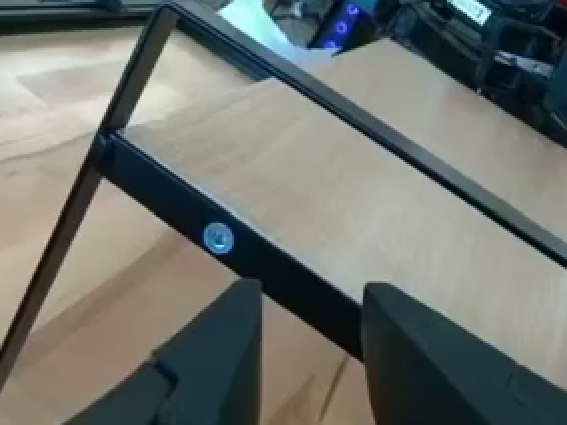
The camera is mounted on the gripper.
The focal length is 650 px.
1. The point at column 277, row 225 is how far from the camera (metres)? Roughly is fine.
Around 0.16m
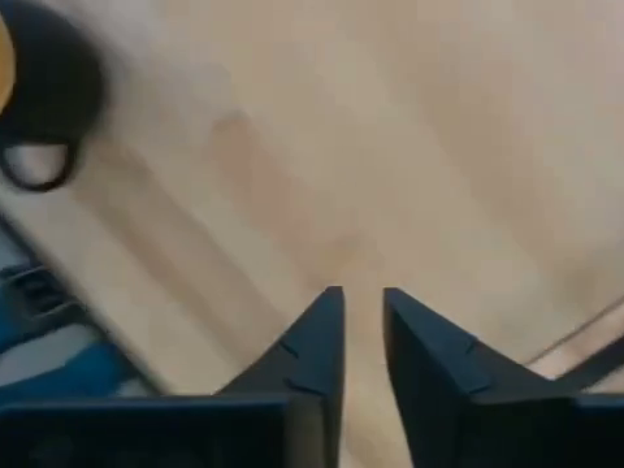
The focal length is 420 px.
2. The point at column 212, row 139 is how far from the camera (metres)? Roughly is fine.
Around 0.35m
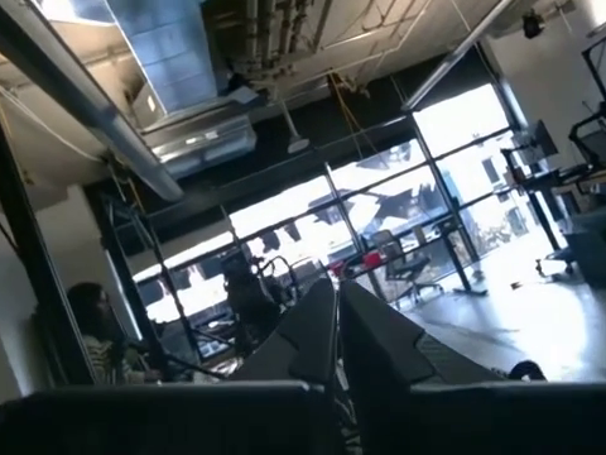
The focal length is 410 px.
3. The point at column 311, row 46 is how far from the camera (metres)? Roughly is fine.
Around 3.85m
